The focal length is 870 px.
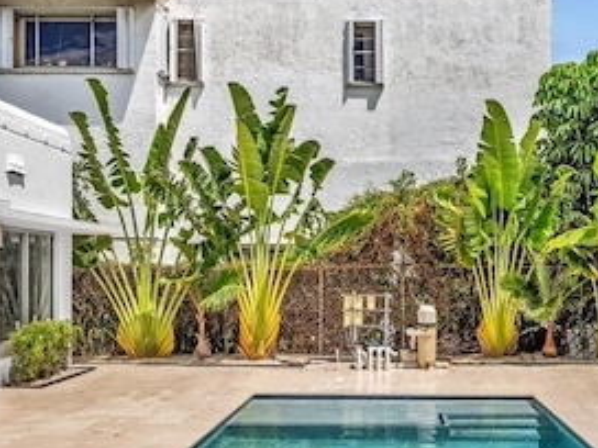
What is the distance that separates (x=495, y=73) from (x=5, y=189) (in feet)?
40.4

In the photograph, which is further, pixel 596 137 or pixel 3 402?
pixel 596 137

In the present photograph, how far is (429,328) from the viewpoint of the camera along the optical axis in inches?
664

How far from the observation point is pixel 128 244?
18189 mm

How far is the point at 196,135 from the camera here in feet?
70.7

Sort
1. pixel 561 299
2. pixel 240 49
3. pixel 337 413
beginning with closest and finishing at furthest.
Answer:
pixel 337 413, pixel 561 299, pixel 240 49

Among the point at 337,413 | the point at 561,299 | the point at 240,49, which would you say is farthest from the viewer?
the point at 240,49

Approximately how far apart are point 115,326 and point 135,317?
829mm

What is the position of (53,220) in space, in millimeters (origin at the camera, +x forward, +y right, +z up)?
(14605, -3889, 20)

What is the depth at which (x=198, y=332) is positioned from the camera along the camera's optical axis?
18.8 m

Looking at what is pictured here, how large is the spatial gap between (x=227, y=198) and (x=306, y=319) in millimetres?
3134

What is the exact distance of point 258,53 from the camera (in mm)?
21822

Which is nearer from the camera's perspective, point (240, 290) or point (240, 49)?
point (240, 290)

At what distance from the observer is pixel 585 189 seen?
59.0 ft

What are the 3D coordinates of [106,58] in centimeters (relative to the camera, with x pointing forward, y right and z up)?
(2118, -438, 379)

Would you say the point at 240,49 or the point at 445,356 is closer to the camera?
the point at 445,356

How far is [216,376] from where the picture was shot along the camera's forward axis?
1589cm

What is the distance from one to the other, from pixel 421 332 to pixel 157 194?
5798 mm

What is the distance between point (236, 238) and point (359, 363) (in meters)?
3.55

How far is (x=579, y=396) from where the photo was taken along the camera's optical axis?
41.7 ft

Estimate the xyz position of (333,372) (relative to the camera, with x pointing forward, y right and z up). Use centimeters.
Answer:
(1628, 65, -280)

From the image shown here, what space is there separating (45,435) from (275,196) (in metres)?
9.74

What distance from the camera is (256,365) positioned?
17.4 metres
